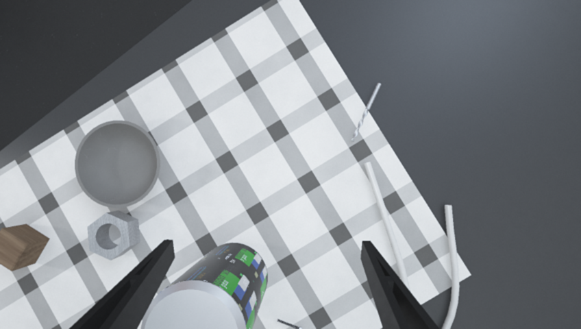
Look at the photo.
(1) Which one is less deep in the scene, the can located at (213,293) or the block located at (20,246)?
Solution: the can
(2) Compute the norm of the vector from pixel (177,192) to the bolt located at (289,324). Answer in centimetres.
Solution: 16.7 centimeters
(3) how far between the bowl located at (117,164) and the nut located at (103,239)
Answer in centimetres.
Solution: 7.3 centimeters
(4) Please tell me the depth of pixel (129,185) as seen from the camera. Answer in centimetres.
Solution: 32.2 centimeters
